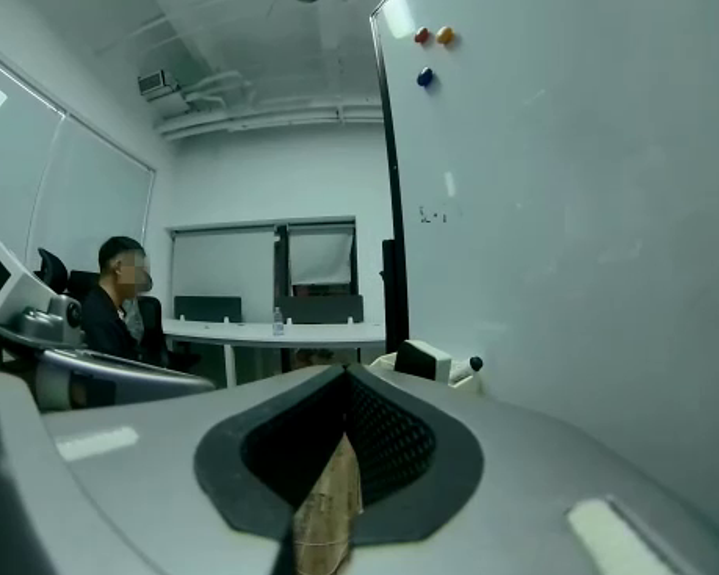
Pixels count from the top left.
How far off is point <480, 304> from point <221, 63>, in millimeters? Somewhere around 3138 millimeters.
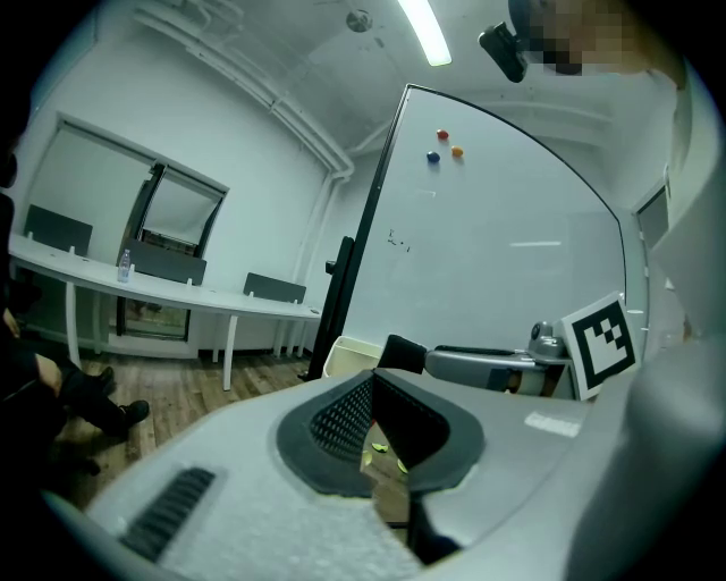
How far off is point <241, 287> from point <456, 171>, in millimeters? Somewhere around 2110 millimeters.
